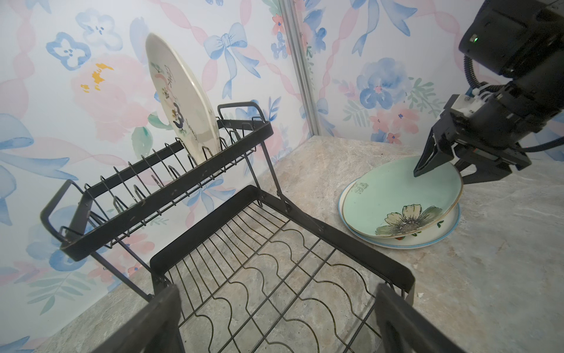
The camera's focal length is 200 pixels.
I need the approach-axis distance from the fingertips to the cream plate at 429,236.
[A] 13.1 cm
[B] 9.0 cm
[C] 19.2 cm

C

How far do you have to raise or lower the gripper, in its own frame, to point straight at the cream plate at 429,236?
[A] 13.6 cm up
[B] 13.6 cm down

B

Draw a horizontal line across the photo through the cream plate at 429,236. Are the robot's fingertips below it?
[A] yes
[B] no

A

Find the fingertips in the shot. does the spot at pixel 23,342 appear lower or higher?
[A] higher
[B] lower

B

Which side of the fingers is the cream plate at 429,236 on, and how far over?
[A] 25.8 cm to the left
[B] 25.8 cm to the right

B

